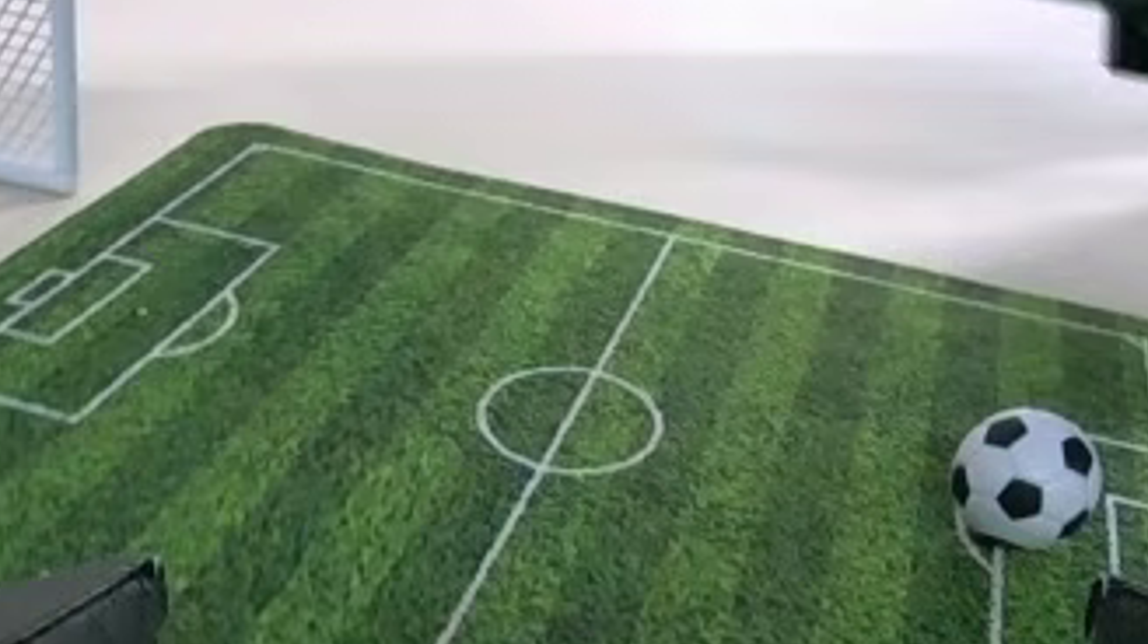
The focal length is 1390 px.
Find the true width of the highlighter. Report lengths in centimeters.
Not in view.
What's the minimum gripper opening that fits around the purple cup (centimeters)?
No purple cup in view.
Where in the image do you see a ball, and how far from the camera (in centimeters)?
<1027, 477>, 21.7 centimetres
